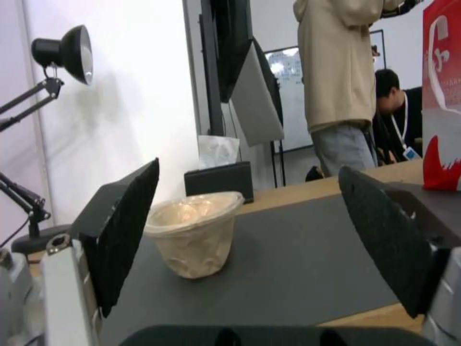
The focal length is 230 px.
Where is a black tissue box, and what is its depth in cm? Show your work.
Location: (218, 179)
Endpoints: (185, 188), (251, 181)
Apparent span = sqrt((251 - 185)**2 + (188 - 181)**2) = 66 px
Real span ~ 19.2 cm
Distance = focal length * real span / apparent span = 230 * 19.2 / 66 = 66.9 cm
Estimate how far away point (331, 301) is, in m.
0.22
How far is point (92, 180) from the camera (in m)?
0.84
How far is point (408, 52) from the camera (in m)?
2.99
